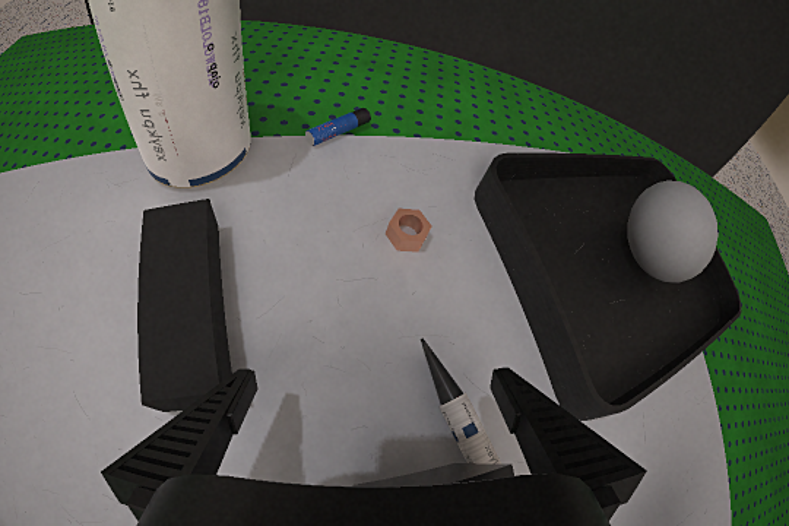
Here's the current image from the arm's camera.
What is the two-direction offset between the gripper axis and the tray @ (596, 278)? No need to be exact. Don't use digits.
right: fourteen centimetres, up: zero centimetres
What is the two-direction offset between the gripper axis and the battery? No need to be exact. Don't use digits.
left: two centimetres, up: eight centimetres
What is the two-direction offset between the gripper axis and the nut? No need to be exact. Don't use digits.
right: two centimetres, up: three centimetres
What is the two-direction offset between the gripper axis and the marker? No need to be exact. Don't use digits.
right: three centimetres, down: three centimetres
What is the two-direction offset between the gripper axis and the block @ (180, 307)? No need to be exact. Don't use digits.
left: seven centimetres, up: one centimetre
What is the two-direction offset between the gripper axis and the ball? No need to be exact. Don't use digits.
right: seventeen centimetres, up: four centimetres
how far till the fingertips are even with the ball
No need to be exact. Don't use digits.
seven centimetres
